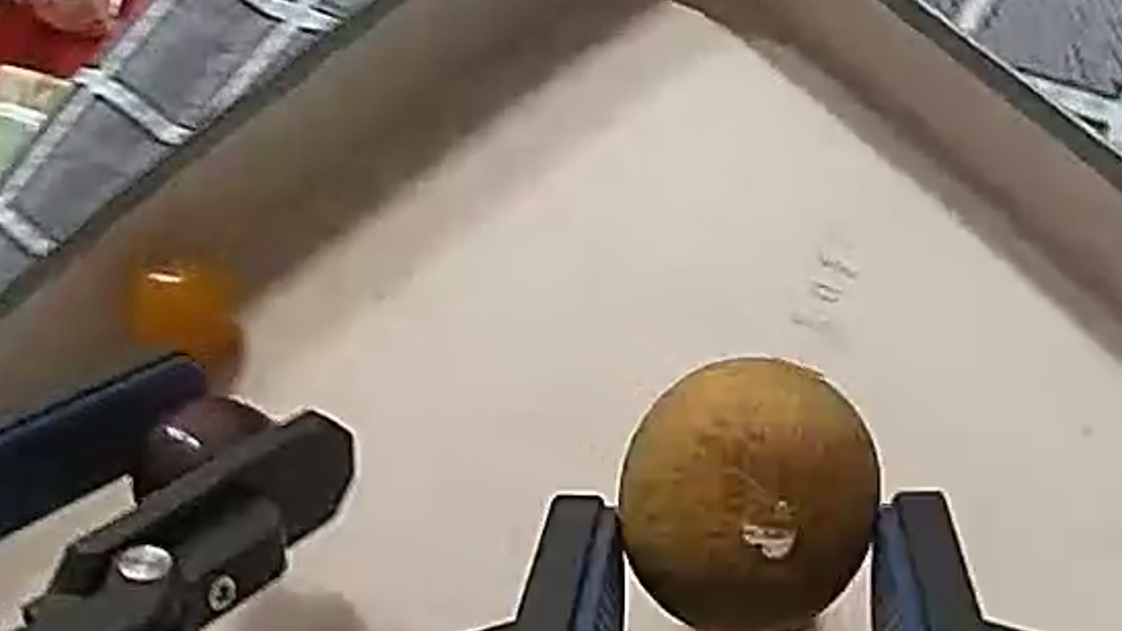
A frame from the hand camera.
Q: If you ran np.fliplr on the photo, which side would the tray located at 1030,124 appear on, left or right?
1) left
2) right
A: 1
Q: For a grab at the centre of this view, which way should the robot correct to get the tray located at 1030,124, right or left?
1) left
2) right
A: 2
